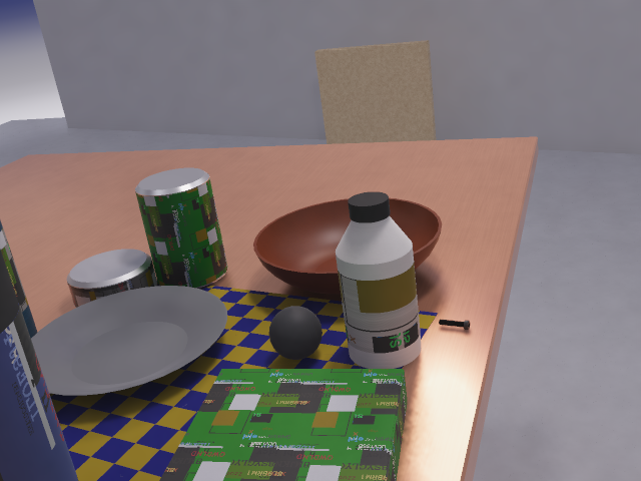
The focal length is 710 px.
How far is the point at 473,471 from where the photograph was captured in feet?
1.526

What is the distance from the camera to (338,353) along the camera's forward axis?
574mm

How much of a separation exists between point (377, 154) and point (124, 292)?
505 millimetres

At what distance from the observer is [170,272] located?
2.316 ft

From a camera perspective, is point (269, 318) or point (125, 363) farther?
point (269, 318)

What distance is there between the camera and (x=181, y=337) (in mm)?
624

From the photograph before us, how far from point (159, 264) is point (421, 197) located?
1.112 feet

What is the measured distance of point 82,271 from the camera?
71.2cm

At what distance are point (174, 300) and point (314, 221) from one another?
0.179m

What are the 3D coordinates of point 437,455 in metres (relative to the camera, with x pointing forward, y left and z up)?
(0.450, -0.074, -0.136)

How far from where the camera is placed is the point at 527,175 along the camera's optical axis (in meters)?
0.898

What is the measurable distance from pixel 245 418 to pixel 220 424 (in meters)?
0.017

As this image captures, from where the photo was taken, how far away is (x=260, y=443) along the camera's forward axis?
0.440m

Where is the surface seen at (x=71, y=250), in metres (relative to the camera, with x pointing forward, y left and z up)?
(0.870, 0.305, -0.012)

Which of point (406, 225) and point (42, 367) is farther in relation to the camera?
point (406, 225)

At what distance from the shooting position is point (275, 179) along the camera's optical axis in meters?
1.021

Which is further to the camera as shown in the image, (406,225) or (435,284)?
(406,225)
